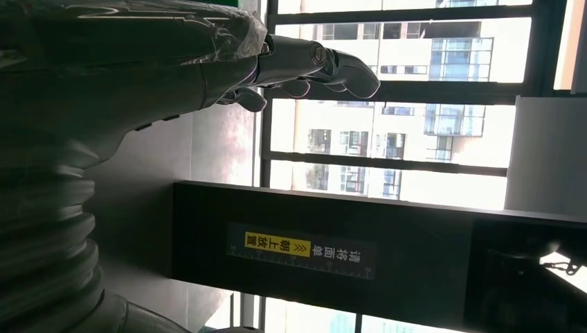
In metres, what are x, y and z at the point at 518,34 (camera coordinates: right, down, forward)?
(1.609, -0.965, 2.119)

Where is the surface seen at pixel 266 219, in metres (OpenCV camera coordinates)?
(-0.036, 0.067, 0.394)

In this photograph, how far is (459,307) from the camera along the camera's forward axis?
338 mm

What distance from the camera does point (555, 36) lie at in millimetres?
2010

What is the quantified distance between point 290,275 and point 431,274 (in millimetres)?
172

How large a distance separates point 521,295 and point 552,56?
96.41 inches

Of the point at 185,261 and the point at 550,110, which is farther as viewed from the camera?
the point at 550,110

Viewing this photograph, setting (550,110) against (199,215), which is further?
(550,110)

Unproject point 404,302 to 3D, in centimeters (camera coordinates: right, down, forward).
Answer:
(13.2, 16.0, 35.5)

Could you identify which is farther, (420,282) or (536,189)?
(536,189)

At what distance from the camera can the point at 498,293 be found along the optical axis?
1.074 feet

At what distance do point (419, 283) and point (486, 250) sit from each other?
3.25 inches

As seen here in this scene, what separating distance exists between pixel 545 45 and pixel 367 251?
2.525 metres

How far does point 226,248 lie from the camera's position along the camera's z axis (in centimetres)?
41.2

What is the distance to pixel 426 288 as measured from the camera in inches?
13.65

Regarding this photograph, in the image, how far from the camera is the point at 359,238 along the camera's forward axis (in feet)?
1.194

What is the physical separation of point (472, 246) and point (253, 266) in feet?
0.881

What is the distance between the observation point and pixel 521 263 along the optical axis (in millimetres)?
321

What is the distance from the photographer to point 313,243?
380 mm

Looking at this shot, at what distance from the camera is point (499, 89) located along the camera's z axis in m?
2.146

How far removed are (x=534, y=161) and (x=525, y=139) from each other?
157 millimetres
